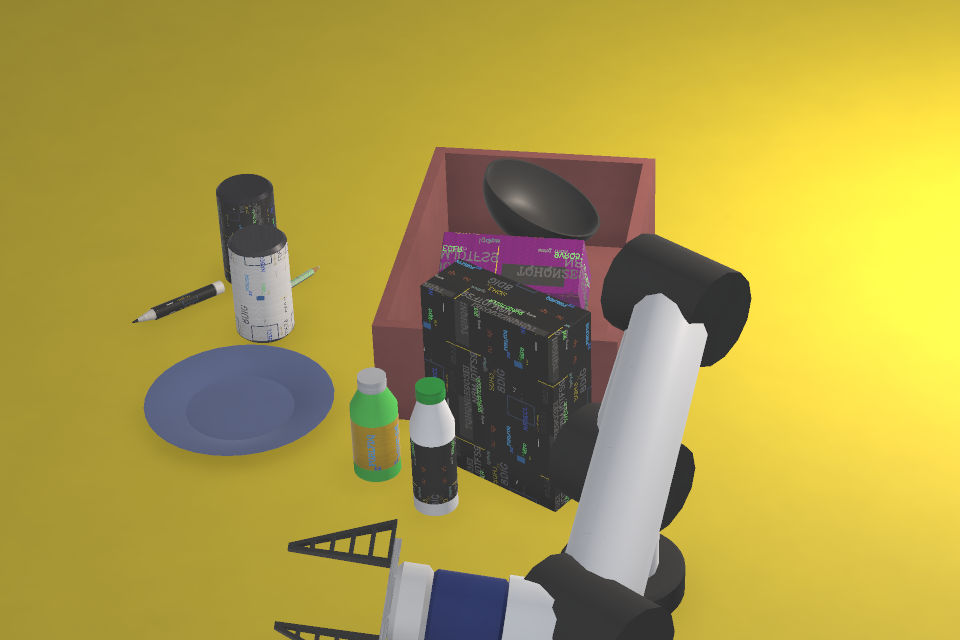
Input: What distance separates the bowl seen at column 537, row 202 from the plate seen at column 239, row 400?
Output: The distance is about 0.43 meters.
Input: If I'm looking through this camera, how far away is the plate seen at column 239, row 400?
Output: Approximately 2.65 meters.
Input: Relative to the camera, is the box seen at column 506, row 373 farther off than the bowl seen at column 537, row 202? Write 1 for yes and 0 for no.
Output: 0
